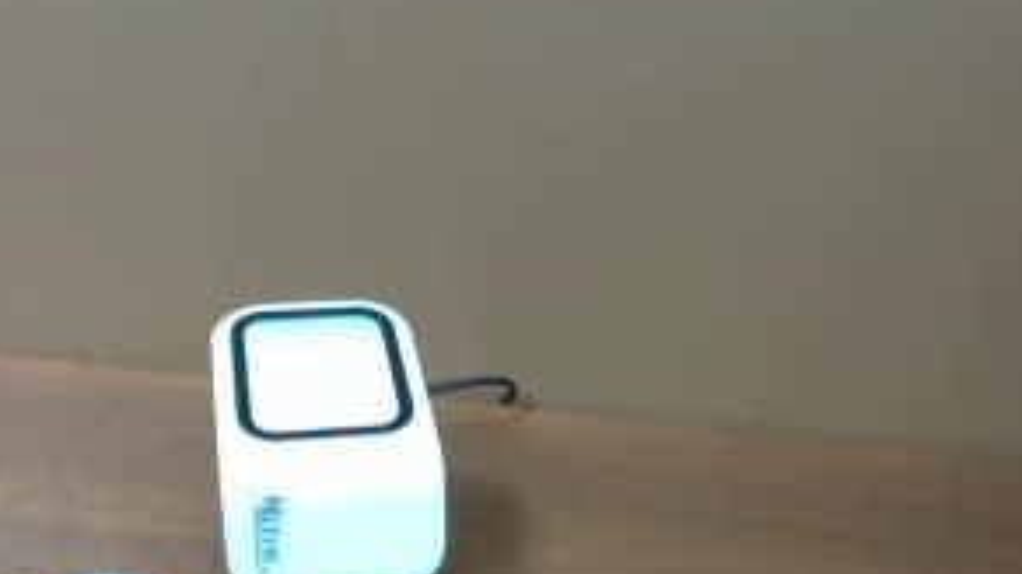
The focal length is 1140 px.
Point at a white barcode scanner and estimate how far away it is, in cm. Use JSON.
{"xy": [327, 439], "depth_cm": 46.4}
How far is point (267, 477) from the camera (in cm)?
45.2
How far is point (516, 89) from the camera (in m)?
0.586
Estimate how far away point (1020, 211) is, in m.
0.562
